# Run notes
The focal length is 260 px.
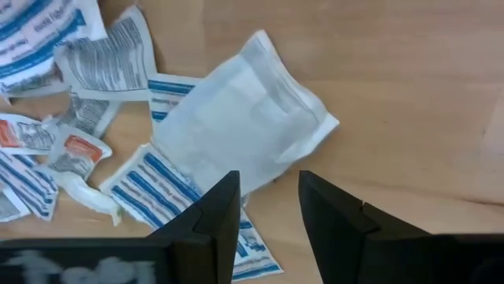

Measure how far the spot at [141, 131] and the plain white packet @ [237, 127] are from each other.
Straight line: 5.9 cm.

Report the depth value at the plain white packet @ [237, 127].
I'd say 12.2 cm.

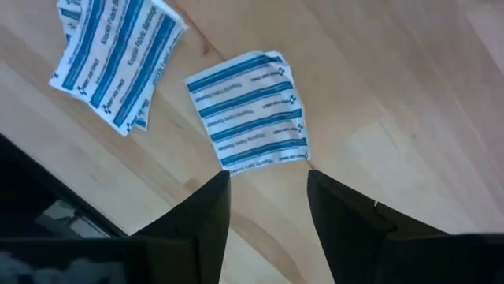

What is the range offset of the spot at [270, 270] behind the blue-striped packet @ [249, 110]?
6.3 cm.

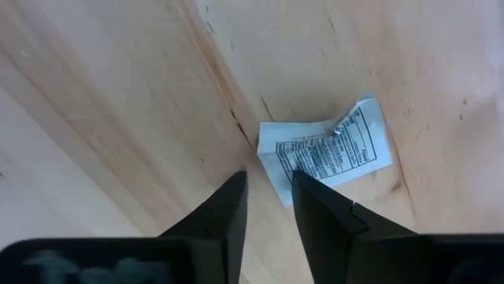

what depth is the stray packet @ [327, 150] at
Its depth is about 9.4 cm.

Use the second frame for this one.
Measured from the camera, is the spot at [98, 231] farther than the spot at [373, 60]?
Yep

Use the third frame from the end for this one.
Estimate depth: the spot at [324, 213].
Roughly 8.2 cm from the viewpoint.

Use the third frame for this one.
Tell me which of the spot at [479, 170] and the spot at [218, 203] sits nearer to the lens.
Closer: the spot at [218, 203]

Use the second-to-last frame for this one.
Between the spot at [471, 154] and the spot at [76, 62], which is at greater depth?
The spot at [76, 62] is the more distant one.

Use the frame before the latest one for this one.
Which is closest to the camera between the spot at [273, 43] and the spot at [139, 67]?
The spot at [273, 43] is closest.

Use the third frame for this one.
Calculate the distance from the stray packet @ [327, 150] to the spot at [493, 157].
Around 7.6 cm, point to point.

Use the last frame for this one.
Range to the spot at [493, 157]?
About 10.8 cm from the camera.

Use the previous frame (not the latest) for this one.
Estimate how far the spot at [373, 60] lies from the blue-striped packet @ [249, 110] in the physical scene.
Best guess: 6.6 cm.

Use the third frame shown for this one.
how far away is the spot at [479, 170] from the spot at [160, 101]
approx 13.4 cm

